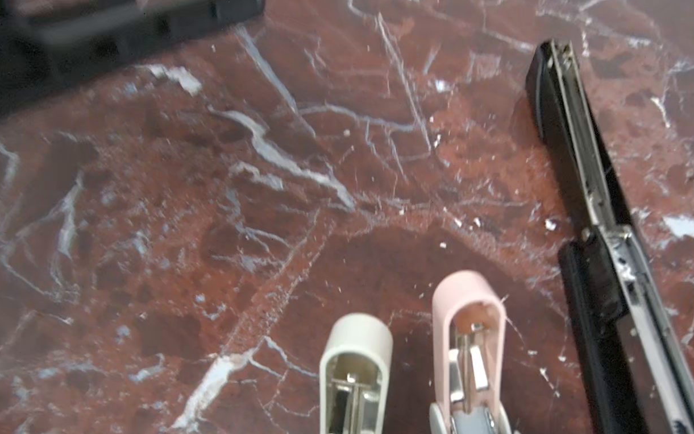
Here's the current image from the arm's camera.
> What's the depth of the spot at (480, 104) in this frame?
26.8 cm
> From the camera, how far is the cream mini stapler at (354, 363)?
11.9 cm
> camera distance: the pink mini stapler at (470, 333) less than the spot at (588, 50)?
yep
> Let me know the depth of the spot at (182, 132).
27.0 cm
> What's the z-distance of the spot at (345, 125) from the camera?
26.4 cm
